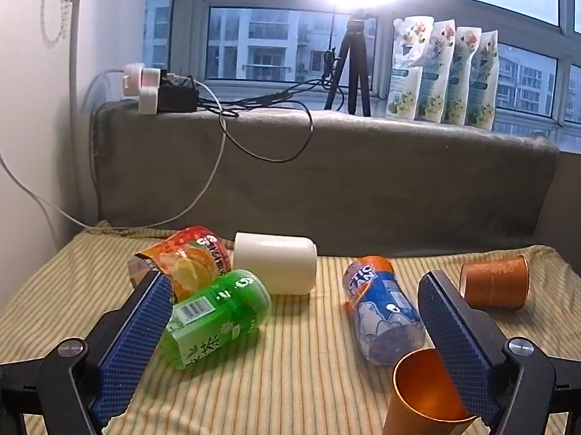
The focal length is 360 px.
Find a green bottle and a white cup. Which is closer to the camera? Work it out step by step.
Green bottle: pixel (226, 312), depth ~ 30.8 cm
White cup: pixel (281, 262), depth ~ 39.5 cm
Compare the depths: 30.8 < 39.5
Closer to the camera: green bottle
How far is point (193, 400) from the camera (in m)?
0.252
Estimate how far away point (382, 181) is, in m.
0.550
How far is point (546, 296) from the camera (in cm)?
39.8
